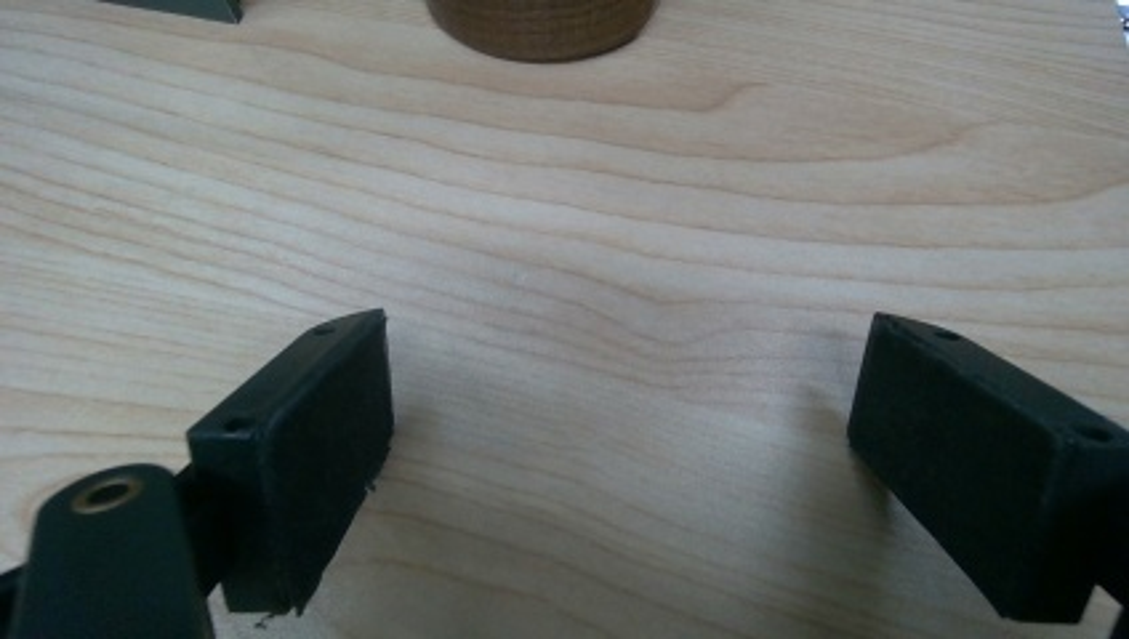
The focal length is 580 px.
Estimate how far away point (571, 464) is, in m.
0.10
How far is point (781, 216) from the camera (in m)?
0.12
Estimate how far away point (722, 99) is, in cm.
13.9
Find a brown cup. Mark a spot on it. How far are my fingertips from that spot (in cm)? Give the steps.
Where the fingertips would meet: at (609, 352), depth ≈ 11.2 cm
Brown cup: at (520, 30), depth ≈ 13.7 cm
Forward = object depth - fingertip depth = 13.7 - 11.2 = 2.5 cm
Right of the fingertips ≈ -1.9 cm
Down from the fingertips ≈ -7.5 cm
Straight-line distance = √(forward² + right² + down²) = √(2.5² + (-1.9)² + (-7.5)²) = 8.1 cm
